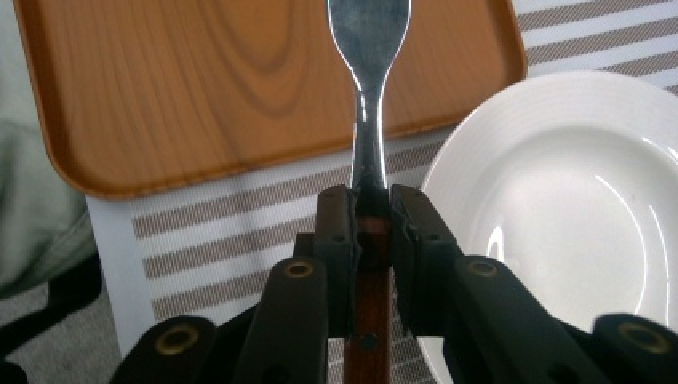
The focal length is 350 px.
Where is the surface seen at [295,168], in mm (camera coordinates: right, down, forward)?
(-25, -13, 200)

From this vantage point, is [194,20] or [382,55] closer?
[382,55]

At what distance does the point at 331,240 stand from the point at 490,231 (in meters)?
0.16

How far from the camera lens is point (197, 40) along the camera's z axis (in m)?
0.20

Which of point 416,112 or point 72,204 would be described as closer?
point 416,112

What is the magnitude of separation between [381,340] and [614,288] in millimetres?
199

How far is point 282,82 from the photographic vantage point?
200 millimetres

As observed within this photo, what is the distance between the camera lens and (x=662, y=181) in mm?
203

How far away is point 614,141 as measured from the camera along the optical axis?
0.659 feet

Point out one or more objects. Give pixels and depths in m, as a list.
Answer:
- fork (368, 103): 0.089 m

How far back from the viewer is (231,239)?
0.632 feet

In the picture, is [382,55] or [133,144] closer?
[382,55]

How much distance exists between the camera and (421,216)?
8.3 centimetres

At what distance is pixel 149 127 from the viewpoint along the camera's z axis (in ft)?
0.62

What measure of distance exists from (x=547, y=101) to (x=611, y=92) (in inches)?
1.51

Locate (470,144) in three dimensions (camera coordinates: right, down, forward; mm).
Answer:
(69, -25, 182)

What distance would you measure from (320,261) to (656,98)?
0.749 ft

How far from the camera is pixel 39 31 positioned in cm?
18.5
